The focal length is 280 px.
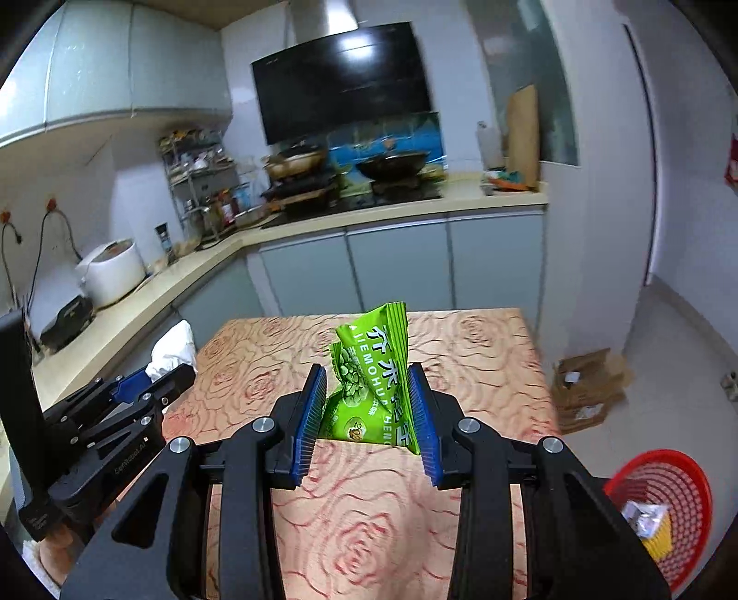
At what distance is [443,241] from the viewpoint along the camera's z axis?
0.954m

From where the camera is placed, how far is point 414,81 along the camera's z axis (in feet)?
3.338

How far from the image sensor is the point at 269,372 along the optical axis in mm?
450

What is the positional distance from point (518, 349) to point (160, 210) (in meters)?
1.412

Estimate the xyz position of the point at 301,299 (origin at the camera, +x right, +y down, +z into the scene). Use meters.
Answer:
(-0.271, -0.016, 1.148)

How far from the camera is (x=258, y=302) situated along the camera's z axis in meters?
1.168

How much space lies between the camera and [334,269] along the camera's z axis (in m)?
1.065

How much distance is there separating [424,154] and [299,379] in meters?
0.972

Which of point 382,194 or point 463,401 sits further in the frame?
point 382,194

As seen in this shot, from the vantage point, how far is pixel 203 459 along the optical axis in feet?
0.208

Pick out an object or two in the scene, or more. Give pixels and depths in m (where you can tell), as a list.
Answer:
- red basket (679, 479)
- green snack packet (371, 392): 0.115 m

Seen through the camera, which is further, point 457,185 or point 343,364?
point 457,185

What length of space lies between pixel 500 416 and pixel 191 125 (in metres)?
1.638

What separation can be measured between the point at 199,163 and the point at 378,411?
1.448 metres

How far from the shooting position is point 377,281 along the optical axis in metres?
1.066

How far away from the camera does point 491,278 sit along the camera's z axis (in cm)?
99.7

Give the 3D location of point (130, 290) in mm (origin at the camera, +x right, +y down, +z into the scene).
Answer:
(-878, -49, 782)

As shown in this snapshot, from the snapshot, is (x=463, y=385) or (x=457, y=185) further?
(x=457, y=185)
